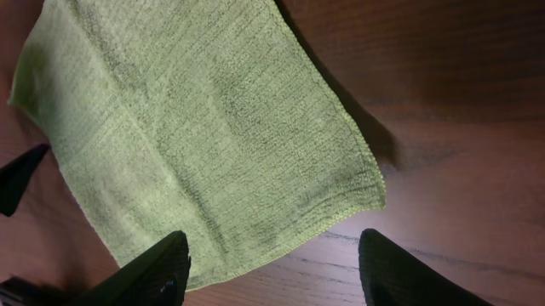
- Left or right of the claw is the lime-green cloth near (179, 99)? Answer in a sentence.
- It's left for the lime-green cloth near (179, 99).
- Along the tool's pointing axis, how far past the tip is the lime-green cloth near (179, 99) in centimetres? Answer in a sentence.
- I'd say 14.4 cm.
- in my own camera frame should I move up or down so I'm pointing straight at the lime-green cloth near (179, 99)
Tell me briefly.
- Up from the camera's view.
